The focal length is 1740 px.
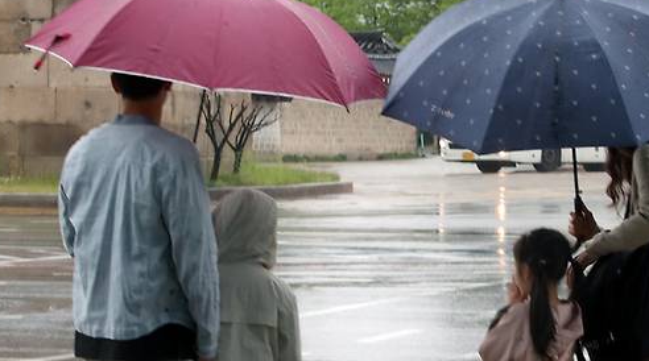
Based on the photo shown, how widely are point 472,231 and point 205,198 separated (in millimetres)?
19343

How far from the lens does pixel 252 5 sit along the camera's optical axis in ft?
18.6

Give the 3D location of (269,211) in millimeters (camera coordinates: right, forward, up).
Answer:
(-166, 5297, -94)

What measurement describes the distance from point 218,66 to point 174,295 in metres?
0.76

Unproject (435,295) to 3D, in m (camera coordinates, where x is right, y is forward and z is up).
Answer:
(0.98, 15.38, -1.02)

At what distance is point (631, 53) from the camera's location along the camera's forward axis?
18.7ft

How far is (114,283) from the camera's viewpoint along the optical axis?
520cm

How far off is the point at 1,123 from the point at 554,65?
1047 inches

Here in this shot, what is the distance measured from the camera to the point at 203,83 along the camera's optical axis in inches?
213

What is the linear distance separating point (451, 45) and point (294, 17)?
0.56 meters

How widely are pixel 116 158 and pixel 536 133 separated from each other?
140 centimetres

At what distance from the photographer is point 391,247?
21.3 metres

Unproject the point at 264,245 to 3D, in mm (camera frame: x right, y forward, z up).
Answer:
(-184, 5356, -200)

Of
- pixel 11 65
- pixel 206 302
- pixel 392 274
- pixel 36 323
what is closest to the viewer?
pixel 206 302

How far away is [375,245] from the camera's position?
21414 millimetres

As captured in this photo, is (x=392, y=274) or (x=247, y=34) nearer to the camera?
(x=247, y=34)

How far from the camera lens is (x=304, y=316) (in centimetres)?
1374

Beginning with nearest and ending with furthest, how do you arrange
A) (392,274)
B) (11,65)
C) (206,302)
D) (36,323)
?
1. (206,302)
2. (36,323)
3. (392,274)
4. (11,65)

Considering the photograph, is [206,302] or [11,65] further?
[11,65]

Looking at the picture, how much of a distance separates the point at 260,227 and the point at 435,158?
64343 millimetres

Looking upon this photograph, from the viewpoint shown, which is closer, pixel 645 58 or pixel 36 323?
pixel 645 58

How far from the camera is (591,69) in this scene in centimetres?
566

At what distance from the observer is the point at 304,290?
1577cm
